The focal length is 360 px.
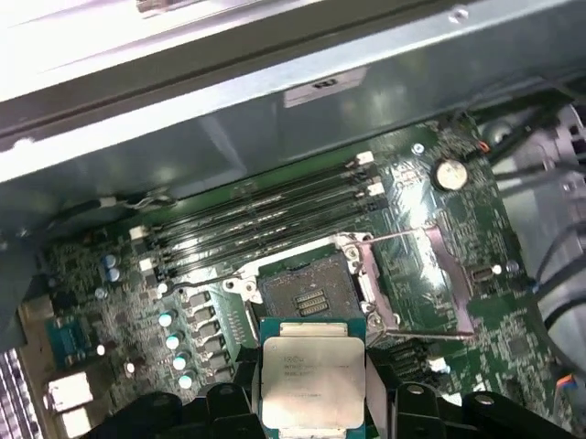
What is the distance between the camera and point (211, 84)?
9.1 cm

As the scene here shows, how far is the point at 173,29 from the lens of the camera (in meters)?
0.264

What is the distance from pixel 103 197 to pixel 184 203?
0.056 metres

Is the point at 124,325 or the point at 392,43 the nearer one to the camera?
the point at 392,43

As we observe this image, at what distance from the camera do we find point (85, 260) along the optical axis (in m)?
0.239

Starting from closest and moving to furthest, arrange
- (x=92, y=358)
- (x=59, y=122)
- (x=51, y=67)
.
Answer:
(x=59, y=122) < (x=92, y=358) < (x=51, y=67)

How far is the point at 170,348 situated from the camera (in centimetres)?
23.7

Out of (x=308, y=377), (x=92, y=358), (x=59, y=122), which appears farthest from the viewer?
(x=92, y=358)

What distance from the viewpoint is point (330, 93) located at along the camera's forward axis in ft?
0.461

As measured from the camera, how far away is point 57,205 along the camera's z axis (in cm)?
17.1

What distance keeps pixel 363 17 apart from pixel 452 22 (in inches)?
0.93

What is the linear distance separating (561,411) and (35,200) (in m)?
0.332

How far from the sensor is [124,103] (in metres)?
0.090

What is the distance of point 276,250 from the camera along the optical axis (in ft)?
0.784

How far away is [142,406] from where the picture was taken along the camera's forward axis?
0.334 feet

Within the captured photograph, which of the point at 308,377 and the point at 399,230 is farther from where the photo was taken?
the point at 399,230

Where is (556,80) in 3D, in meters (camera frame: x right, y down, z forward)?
(0.180, -0.099, 0.244)

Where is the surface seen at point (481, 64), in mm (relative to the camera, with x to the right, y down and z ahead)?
(87, -73, 164)

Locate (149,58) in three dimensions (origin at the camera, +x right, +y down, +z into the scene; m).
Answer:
(-0.035, -0.041, 0.090)

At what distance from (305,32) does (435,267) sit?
193 millimetres

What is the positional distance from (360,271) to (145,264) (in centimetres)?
13.4

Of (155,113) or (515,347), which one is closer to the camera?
(155,113)

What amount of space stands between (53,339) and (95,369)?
1.37 inches
